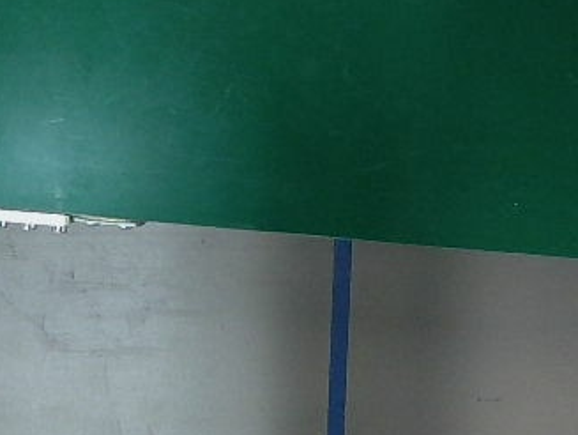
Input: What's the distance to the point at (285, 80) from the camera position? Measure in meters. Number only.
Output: 0.383
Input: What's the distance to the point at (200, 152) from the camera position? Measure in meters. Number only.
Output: 0.382
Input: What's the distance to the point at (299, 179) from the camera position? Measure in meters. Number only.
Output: 0.386
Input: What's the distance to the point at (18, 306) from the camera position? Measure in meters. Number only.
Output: 0.453
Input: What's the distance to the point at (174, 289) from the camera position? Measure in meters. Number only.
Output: 0.458
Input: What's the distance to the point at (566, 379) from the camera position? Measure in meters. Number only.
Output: 0.480
